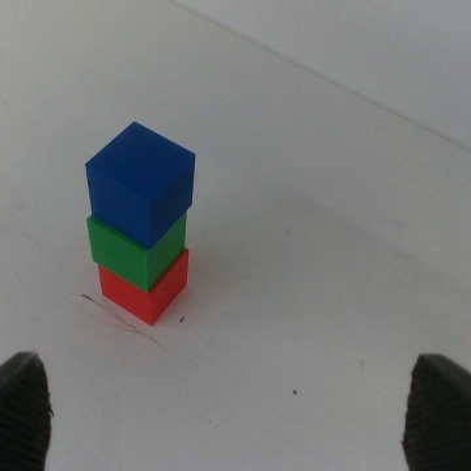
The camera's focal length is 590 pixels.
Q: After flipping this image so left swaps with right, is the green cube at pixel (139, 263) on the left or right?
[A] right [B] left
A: A
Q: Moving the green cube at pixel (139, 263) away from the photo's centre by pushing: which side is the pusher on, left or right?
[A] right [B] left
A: A
